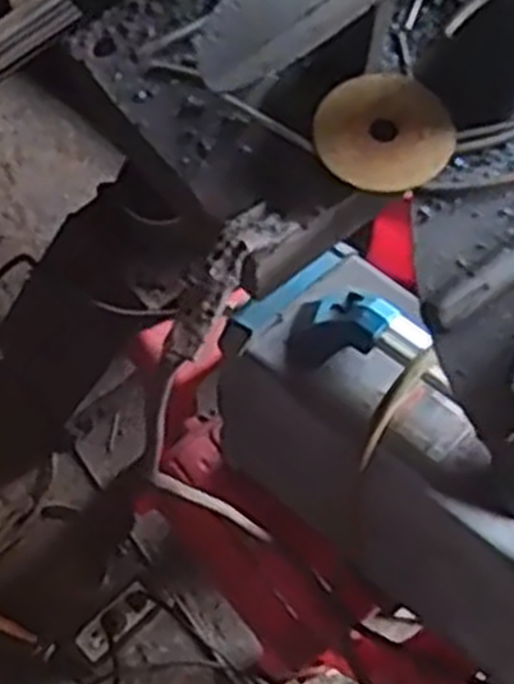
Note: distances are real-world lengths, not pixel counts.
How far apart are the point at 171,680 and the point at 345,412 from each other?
21.66 inches

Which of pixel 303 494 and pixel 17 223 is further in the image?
pixel 17 223

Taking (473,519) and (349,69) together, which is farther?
(473,519)

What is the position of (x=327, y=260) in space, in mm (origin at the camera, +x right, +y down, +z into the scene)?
(64, -74, 902)

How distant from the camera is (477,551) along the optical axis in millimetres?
813

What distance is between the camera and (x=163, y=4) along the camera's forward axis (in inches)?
23.76

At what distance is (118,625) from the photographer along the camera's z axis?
1.21 meters

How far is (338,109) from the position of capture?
22.03 inches

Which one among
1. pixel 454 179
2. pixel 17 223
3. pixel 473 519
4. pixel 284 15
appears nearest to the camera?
pixel 284 15

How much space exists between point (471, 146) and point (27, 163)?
0.97 metres

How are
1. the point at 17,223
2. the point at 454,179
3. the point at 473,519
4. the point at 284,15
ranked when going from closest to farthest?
the point at 284,15 < the point at 454,179 < the point at 473,519 < the point at 17,223

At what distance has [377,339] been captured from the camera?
2.692 ft

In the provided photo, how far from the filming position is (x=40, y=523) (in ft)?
4.15

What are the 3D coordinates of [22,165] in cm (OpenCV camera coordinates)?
(-33.7, -25.3, 140.3)

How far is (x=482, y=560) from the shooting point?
32.03 inches

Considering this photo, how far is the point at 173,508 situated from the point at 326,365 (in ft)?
1.58

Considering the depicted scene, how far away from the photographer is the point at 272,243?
524mm

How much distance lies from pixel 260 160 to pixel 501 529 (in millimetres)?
383

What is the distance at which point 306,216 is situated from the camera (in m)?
0.55

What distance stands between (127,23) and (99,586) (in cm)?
83.5

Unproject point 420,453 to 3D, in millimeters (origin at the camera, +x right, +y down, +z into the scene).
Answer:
(136, 94, 832)

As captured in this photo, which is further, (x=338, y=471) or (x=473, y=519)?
(x=338, y=471)

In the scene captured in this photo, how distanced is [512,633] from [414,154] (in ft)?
1.55
